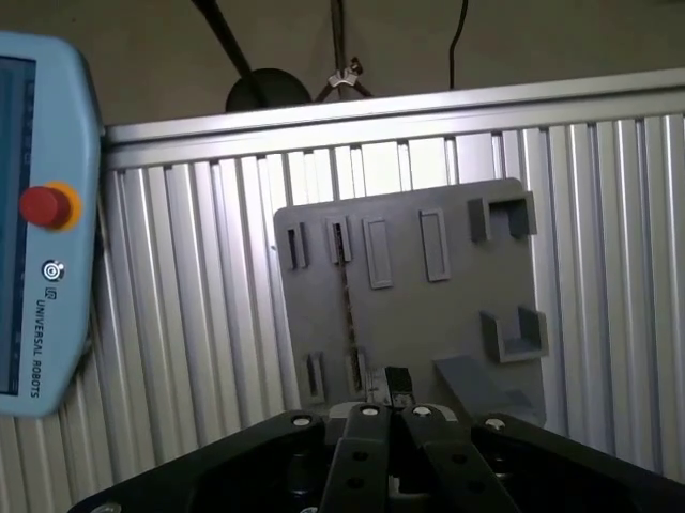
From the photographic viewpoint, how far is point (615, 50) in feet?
3.706

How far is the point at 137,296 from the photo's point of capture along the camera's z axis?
0.361 meters

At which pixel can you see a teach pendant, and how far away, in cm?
(43,214), 29.7 cm

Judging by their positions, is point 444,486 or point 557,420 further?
point 557,420

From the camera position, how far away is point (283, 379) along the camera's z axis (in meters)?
0.365

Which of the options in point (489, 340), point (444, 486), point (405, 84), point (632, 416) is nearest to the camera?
point (444, 486)

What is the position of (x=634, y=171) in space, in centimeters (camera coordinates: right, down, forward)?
(24.4, -7.5, 35.0)

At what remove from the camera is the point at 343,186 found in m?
0.353

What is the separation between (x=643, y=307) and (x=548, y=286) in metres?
0.084

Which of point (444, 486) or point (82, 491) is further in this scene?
point (82, 491)

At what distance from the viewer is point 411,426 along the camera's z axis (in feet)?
0.371

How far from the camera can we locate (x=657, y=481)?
0.284ft

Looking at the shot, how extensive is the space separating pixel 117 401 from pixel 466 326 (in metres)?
0.308

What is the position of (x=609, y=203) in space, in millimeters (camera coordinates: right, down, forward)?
(224, -48, 352)

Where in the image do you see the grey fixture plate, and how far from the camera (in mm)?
(439, 322), 352 mm

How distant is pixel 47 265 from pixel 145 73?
1.012m

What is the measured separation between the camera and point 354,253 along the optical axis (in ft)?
1.141

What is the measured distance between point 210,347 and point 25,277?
5.92 inches

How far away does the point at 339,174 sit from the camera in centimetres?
35.3
